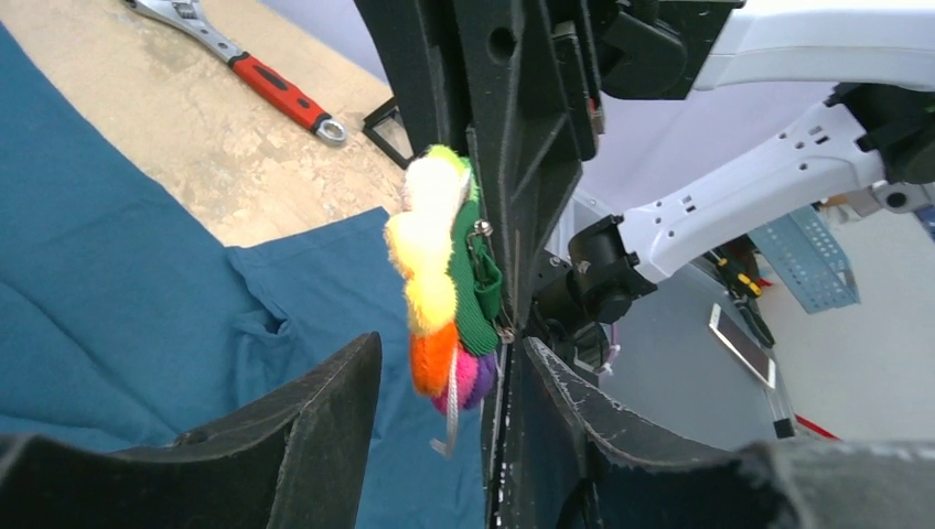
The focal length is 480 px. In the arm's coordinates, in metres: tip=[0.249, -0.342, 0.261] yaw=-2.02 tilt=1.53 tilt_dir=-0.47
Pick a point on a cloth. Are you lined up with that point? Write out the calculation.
Cloth: at (163, 324)
Going straight down, the gripper lands at: (450, 345)
Offset right in the image ≈ -0.101 m
Offset up in the image ≈ 0.103 m
Image right, in the arm's axes = (cos(yaw), sin(yaw)) = (cos(-2.02), sin(-2.02)) = (-0.434, -0.901)
Image up, in the arm's axes = (-sin(yaw), cos(yaw)) = (0.901, -0.434)
Move = offset right × image right + offset up × image up = -0.101 × (-0.434, -0.901) + 0.103 × (0.901, -0.434) = (0.137, 0.046) m
Target = tip + move = (0.249, -0.342) + (0.137, 0.046) = (0.386, -0.296) m
Distance to move = √(0.137² + 0.046²) = 0.145 m
Lined up (within 0.02 m)? 0.145 ≥ 0.02, so no
